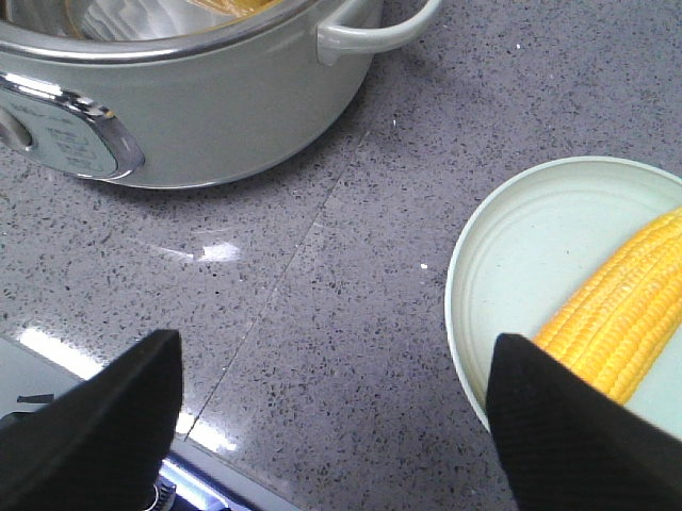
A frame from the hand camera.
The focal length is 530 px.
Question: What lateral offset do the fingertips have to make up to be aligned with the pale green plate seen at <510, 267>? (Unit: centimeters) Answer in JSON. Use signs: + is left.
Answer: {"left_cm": -10.4}

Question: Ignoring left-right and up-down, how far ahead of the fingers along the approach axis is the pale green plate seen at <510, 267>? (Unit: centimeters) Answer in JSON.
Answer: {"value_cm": 18.7}

